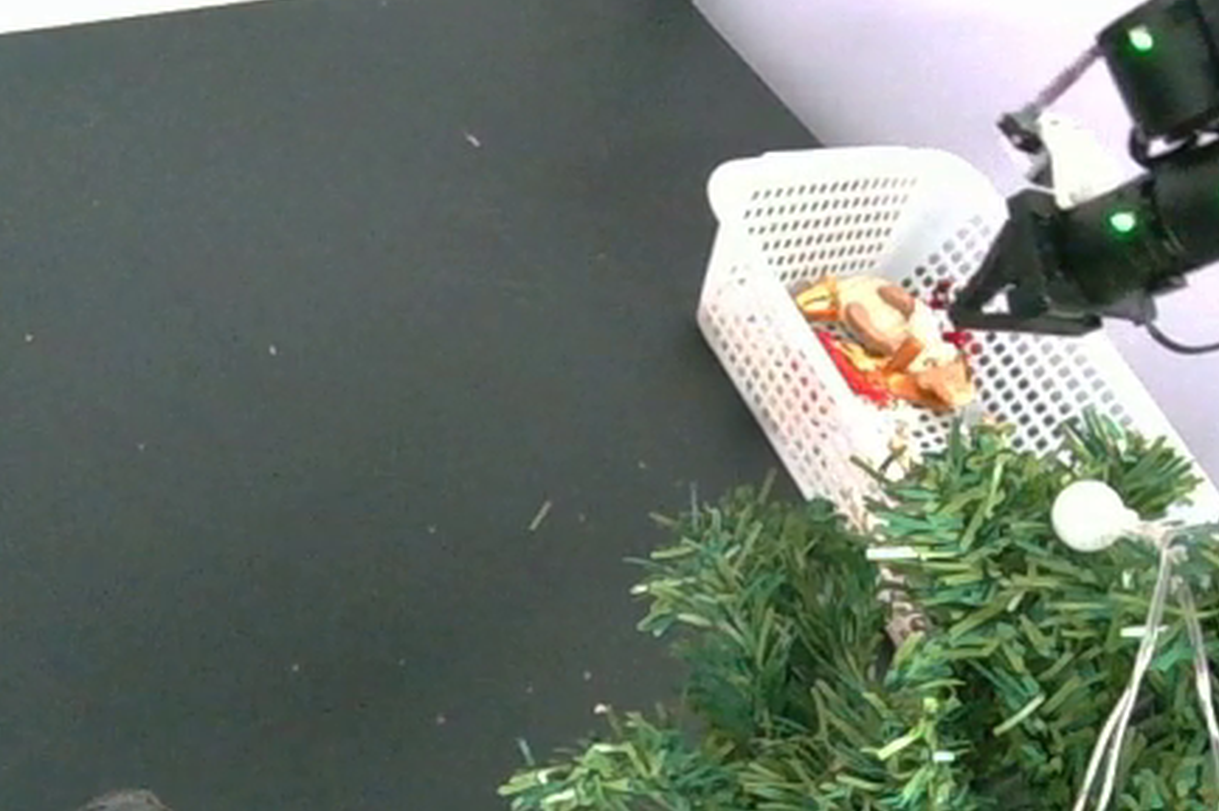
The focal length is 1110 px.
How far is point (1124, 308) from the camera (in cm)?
58.6
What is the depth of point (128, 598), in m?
0.47
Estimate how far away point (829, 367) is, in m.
0.59
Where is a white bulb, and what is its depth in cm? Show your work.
Pixel: (1090, 516)
Edge pixels: (1064, 489), (1111, 541)
Apparent size = √((1111 − 1064)² + (541 − 489)²) = 70 px
Real size ≈ 1.5 cm
Distance from the camera = focal length × real size / apparent size = 1110 × 1.5 / 70 = 23.8 cm
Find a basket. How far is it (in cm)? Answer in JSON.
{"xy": [910, 215], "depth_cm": 79.5}
